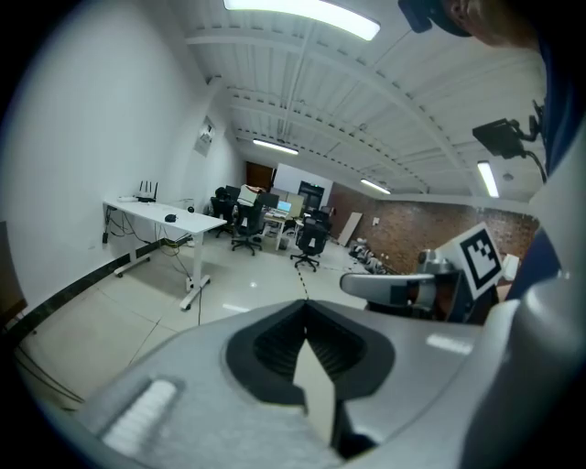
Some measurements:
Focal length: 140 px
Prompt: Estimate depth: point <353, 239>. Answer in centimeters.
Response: 621.6 centimeters

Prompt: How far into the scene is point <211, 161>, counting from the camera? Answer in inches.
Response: 88.4 inches

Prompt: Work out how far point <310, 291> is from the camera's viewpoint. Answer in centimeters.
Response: 187.1 centimeters

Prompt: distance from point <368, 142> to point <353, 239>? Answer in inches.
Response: 177.6 inches

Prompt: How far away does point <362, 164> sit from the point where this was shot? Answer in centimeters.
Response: 361.6 centimeters

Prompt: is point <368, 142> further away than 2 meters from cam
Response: Yes

